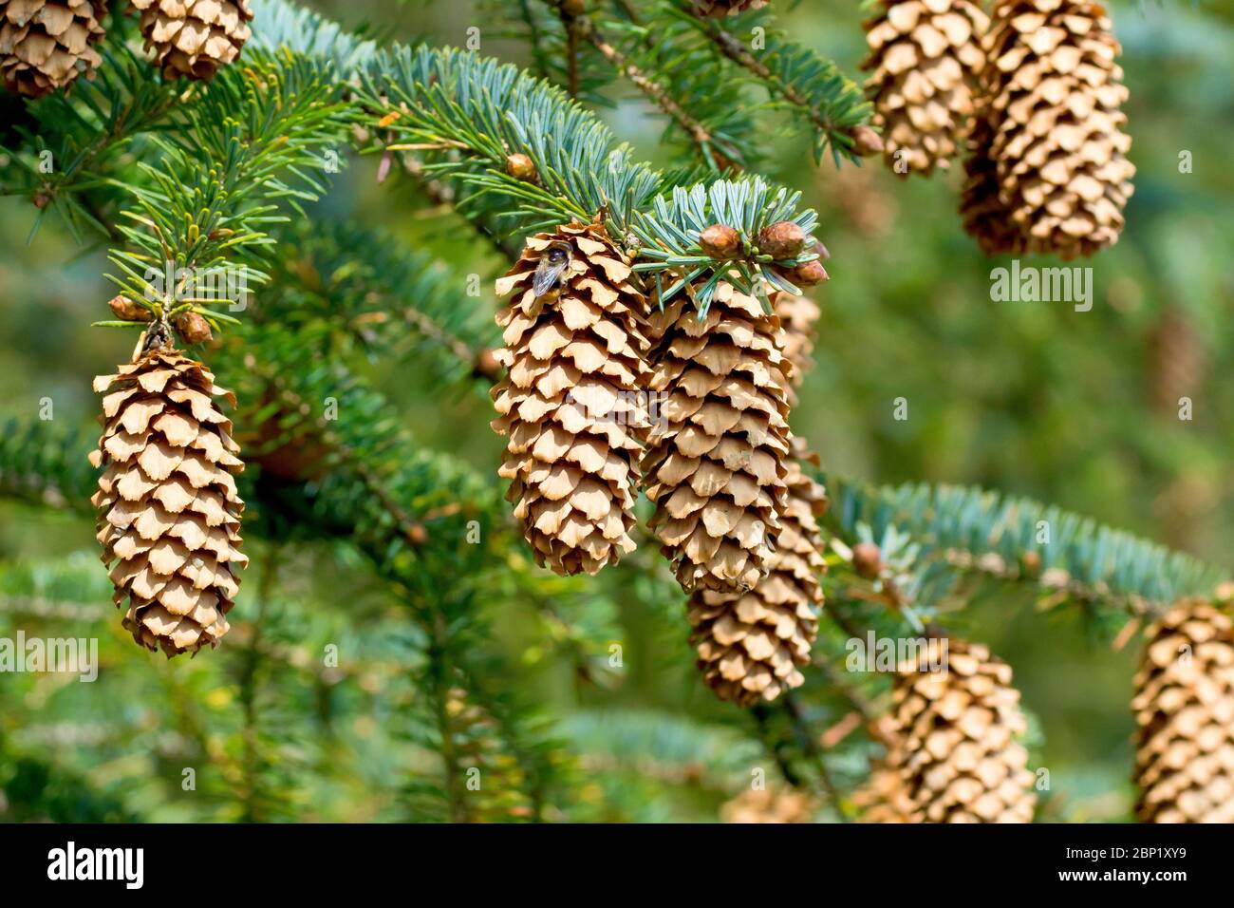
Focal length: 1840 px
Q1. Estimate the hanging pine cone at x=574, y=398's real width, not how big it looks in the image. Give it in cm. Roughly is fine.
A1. A gripper closing on the hanging pine cone at x=574, y=398 needs an opening of about 3 centimetres.

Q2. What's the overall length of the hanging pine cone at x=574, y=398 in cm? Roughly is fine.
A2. The span of the hanging pine cone at x=574, y=398 along its longest direction is 7 centimetres.

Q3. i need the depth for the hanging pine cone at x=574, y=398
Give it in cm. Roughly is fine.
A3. The depth of the hanging pine cone at x=574, y=398 is 37 centimetres.

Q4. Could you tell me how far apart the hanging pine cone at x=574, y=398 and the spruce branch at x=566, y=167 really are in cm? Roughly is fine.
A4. The distance from the hanging pine cone at x=574, y=398 to the spruce branch at x=566, y=167 is 6 centimetres.

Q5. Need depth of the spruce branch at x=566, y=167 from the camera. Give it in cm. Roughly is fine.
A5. Seen from the camera, the spruce branch at x=566, y=167 lies at a depth of 41 centimetres.

